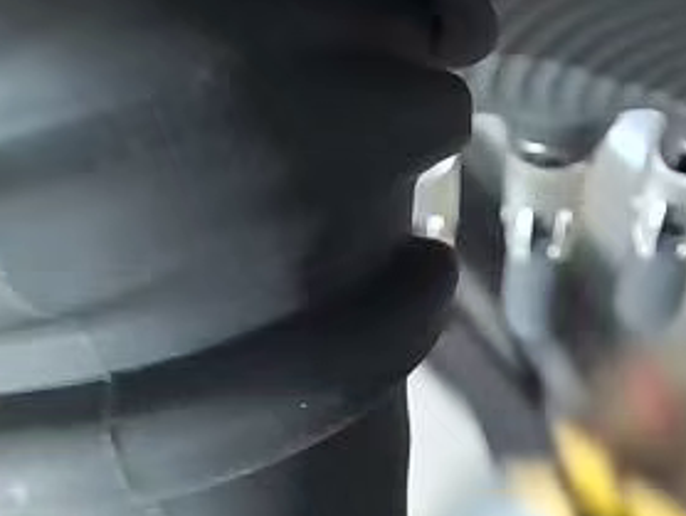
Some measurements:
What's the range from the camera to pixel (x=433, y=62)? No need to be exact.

Approx. 3 in.

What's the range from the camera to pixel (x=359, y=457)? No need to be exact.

Approx. 3 in.

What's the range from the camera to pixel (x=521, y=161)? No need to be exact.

Approx. 6 in.

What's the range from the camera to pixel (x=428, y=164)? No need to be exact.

Approx. 3 in.

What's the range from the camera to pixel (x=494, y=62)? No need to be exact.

Approx. 4 in.

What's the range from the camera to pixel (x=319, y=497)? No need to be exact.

Approx. 3 in.

